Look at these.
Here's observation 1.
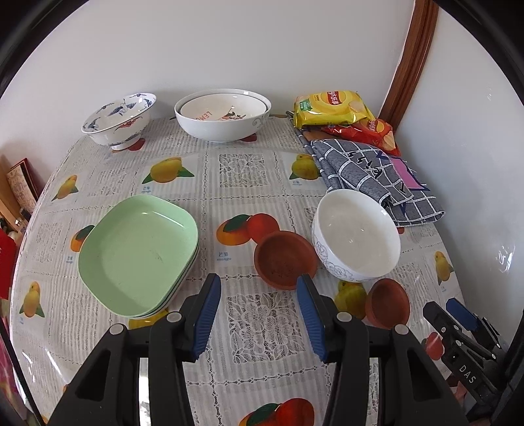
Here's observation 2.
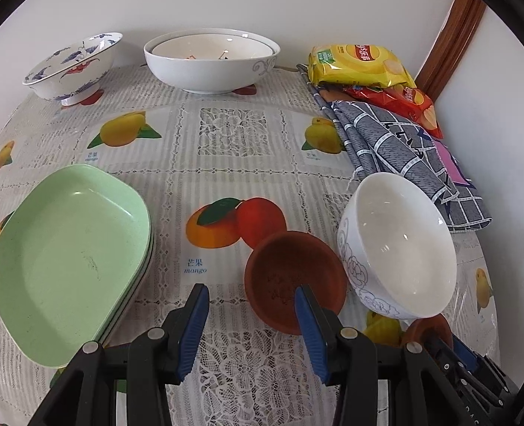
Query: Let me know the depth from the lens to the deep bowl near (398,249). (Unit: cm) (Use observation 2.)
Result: around 18.9 centimetres
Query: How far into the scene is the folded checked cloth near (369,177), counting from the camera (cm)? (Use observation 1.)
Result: around 26.2 centimetres
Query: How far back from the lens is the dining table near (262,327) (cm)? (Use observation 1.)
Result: around 20.0 centimetres
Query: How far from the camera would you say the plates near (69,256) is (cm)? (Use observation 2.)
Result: around 13.0 centimetres
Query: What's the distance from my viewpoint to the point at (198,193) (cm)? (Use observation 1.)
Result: around 29.1 centimetres
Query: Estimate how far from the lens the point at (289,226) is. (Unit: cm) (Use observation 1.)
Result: around 27.7 centimetres
